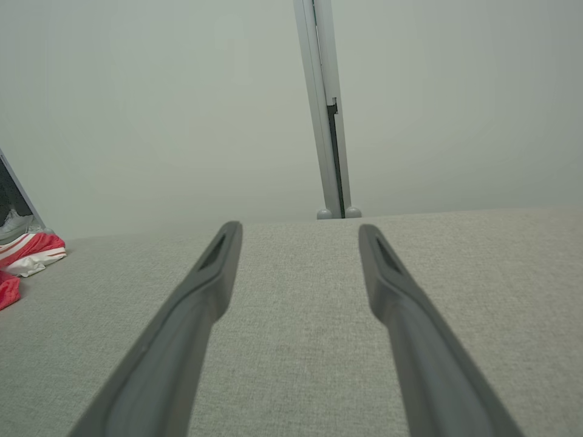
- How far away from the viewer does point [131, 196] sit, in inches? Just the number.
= 33.7
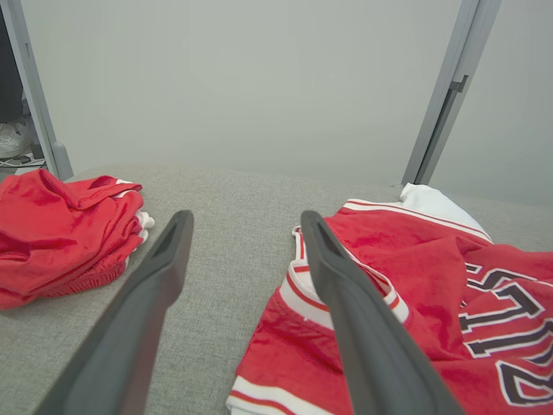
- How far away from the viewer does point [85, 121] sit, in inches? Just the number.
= 28.5
